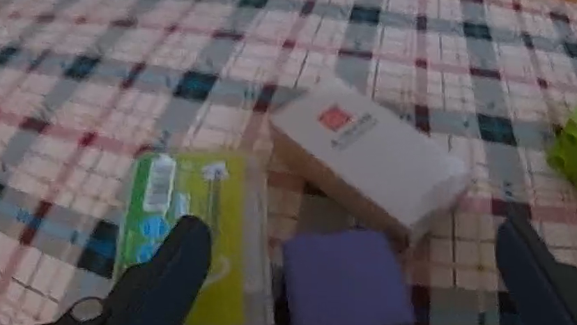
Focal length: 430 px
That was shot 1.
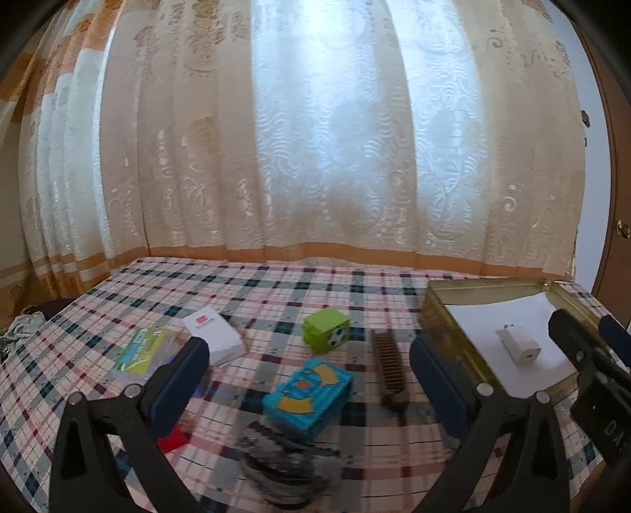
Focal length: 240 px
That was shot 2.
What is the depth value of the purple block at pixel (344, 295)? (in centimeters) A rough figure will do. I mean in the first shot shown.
approximately 13 cm
